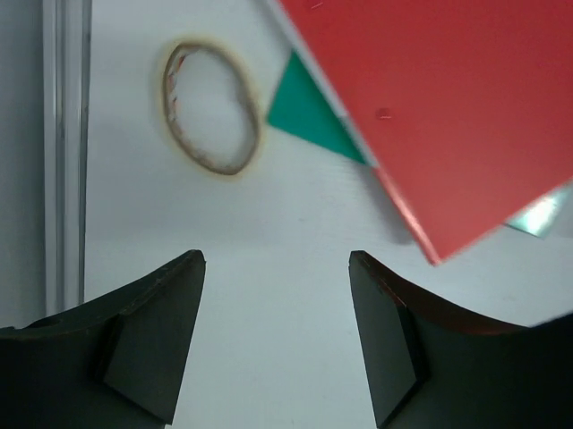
In an unaltered print of this photo, which half, right or left, should you tell a friend to check for the red notebook?
A. left
B. right

B

Pulling the red notebook toward the side edge of the photo it's farthest from: left or right?
A. left
B. right

A

